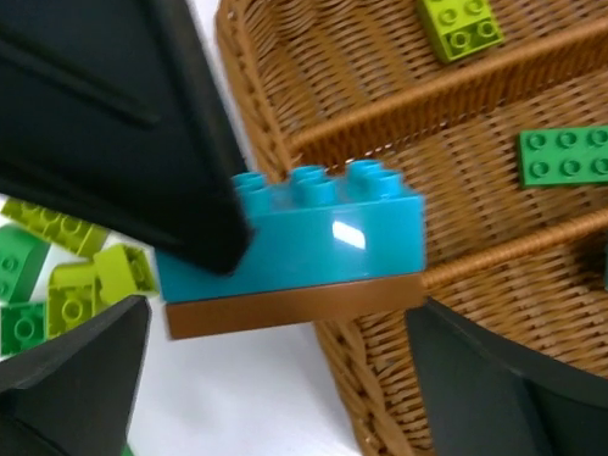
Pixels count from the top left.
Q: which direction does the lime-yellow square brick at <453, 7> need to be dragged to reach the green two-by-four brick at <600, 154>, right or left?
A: Right.
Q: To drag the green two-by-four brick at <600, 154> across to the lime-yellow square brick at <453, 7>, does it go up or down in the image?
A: Up.
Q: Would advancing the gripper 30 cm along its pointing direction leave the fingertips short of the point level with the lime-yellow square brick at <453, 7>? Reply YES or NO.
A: NO.
